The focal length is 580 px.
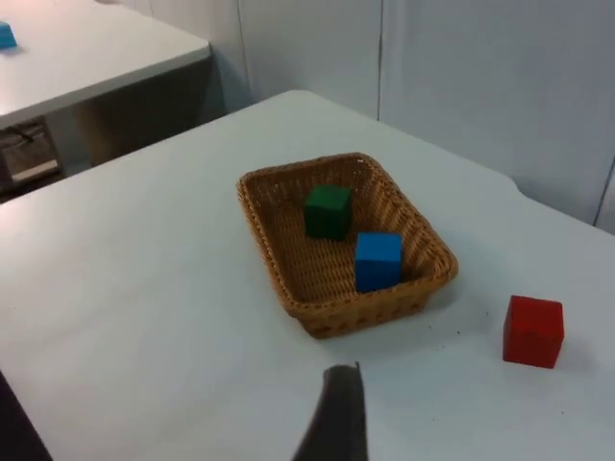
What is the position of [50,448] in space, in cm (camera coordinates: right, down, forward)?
(-23.6, 18.6, 54.6)

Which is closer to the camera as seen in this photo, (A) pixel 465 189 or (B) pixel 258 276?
(B) pixel 258 276

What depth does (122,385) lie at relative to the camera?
1.962ft

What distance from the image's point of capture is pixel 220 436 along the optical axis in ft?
1.794

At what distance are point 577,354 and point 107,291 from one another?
53.1 cm

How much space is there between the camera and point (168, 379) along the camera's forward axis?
23.67 inches

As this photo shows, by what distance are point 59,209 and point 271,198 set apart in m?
0.314

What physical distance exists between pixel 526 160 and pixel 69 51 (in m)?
1.051

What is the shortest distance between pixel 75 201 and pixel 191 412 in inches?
17.43

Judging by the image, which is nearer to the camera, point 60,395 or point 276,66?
point 60,395

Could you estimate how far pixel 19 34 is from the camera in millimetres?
1466

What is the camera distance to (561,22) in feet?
2.307

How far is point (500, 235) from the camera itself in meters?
0.759

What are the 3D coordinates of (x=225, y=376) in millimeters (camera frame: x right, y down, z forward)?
(-83, 133, 600)

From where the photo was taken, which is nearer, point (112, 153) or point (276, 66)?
point (276, 66)

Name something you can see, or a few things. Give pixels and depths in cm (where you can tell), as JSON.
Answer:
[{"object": "basket", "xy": [288, 279]}, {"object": "red cube", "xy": [532, 329], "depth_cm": 56.5}]

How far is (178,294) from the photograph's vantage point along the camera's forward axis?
70.1 centimetres

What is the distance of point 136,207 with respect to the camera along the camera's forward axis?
2.789ft
